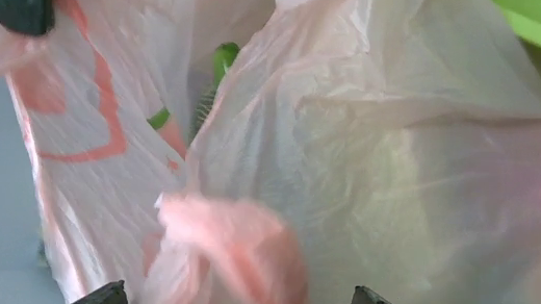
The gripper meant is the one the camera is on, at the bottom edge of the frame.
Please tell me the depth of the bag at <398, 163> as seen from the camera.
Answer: 199 mm.
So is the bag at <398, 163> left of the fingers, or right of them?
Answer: Right.
